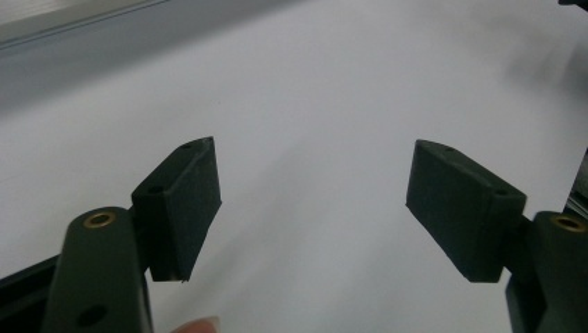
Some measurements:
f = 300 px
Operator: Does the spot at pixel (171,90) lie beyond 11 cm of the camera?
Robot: Yes
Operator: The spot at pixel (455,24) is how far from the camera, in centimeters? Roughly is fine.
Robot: 31 cm
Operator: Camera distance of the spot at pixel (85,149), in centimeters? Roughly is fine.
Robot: 15 cm
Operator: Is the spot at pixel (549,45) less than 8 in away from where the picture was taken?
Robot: No
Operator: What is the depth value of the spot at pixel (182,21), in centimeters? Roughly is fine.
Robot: 21 cm
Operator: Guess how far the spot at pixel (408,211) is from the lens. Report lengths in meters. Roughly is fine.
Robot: 0.18 m
